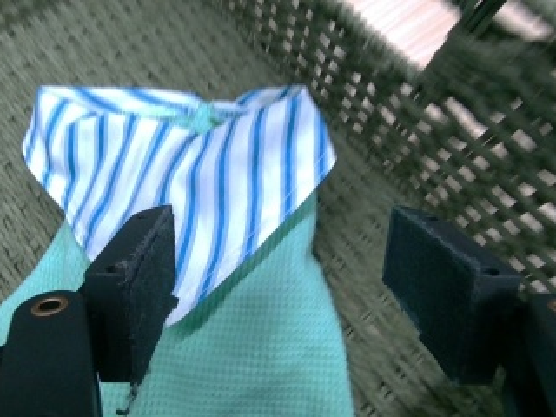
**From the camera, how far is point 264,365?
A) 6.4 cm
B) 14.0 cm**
B) 14.0 cm

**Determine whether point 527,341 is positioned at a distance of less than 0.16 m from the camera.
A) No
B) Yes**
B) Yes

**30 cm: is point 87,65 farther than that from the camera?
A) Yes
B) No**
B) No

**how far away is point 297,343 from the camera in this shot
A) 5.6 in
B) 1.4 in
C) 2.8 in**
A) 5.6 in

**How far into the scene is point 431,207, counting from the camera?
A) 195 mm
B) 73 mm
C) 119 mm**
A) 195 mm

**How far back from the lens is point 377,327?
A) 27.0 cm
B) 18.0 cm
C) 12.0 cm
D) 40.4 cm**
B) 18.0 cm

